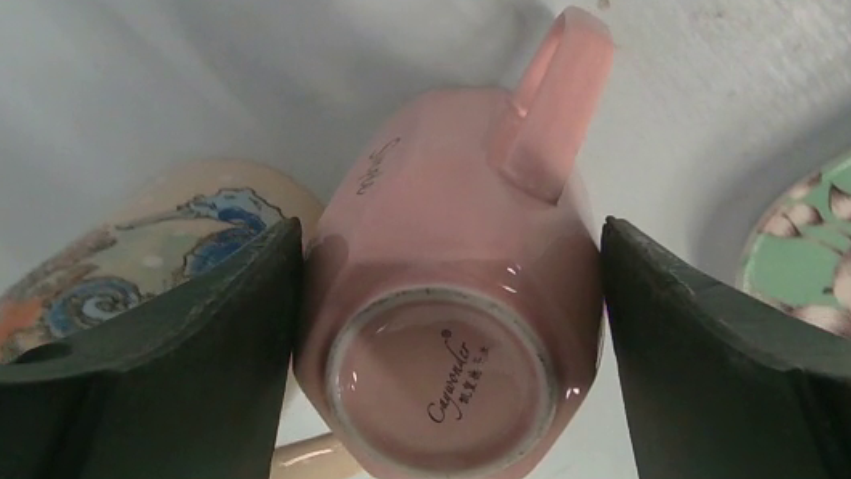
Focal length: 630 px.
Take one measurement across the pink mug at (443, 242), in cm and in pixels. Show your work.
Real size ≈ 6.4 cm
Opposite edges: (314, 237), (596, 250)
Apparent size = √((596 - 314)² + (250 - 237)²) = 282 px
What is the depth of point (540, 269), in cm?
12.1
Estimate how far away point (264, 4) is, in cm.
21.6
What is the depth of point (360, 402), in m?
0.119
